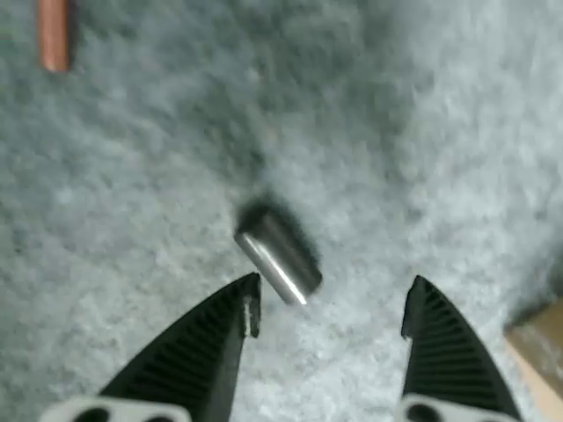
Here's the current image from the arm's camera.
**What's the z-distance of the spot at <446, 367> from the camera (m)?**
0.086

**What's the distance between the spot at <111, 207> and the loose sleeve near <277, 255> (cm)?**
6.1

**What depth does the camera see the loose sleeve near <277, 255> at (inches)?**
5.5

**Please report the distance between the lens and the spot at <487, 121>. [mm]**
143

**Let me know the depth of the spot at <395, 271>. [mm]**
156

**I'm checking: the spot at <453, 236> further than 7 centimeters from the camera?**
yes

